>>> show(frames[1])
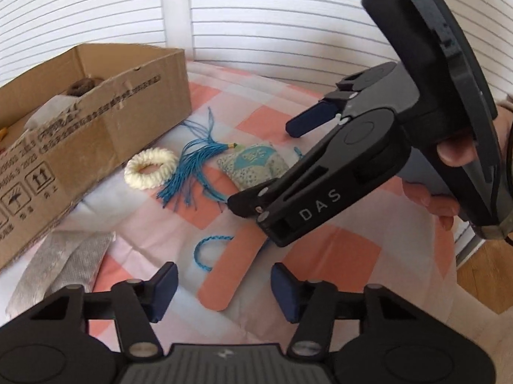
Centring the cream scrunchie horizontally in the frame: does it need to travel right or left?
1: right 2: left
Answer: 1
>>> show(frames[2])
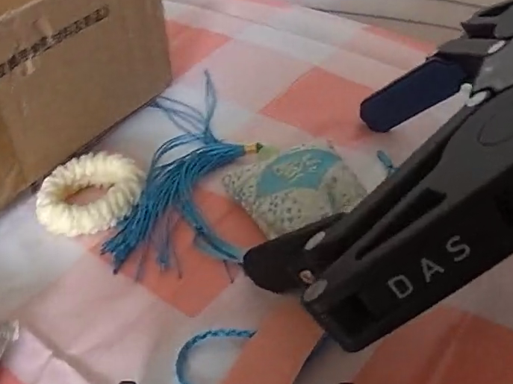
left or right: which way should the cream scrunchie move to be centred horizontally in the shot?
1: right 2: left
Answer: 1
